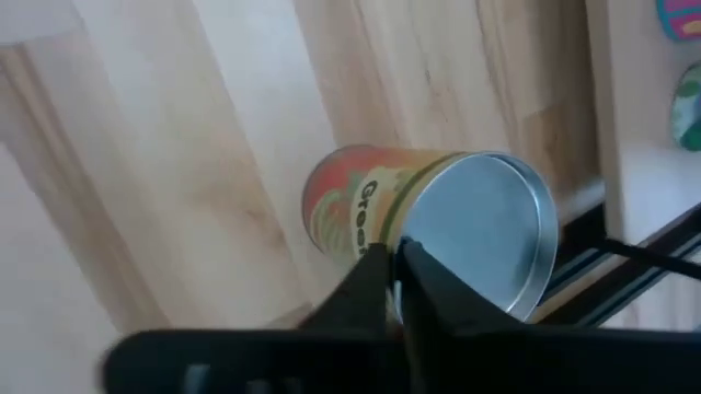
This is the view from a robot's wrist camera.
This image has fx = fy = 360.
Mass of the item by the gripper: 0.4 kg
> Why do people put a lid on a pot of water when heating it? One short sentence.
A lid traps heat so the water boils sooner.
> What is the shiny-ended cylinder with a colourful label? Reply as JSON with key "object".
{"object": "can"}
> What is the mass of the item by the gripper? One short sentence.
Its mass is 0.4 kg.
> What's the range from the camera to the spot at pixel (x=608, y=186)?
About 0.230 meters from the camera.
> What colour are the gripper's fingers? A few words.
Mostly black
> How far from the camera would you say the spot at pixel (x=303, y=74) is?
The camera is 0.176 meters from the spot at pixel (x=303, y=74).
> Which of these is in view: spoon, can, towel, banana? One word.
Can
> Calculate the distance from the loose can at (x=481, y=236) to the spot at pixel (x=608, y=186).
Around 0.157 meters, point to point.
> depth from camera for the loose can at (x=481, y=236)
Its depth is about 0.129 meters.
